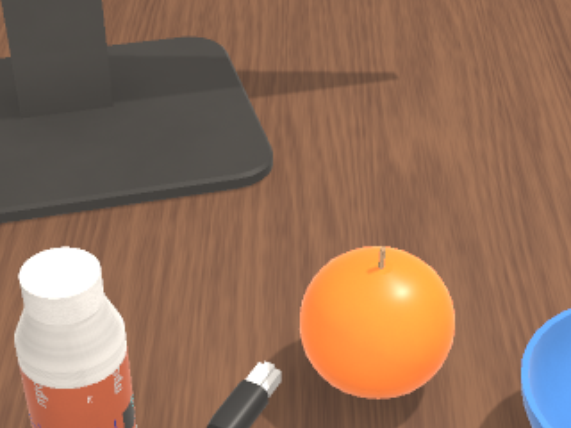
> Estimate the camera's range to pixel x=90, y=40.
649 millimetres
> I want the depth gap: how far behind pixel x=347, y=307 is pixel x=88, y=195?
142 millimetres
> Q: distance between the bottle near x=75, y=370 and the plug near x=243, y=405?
89 millimetres
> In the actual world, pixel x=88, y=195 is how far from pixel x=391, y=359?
221 millimetres
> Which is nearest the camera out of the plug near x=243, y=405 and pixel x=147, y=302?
the plug near x=243, y=405
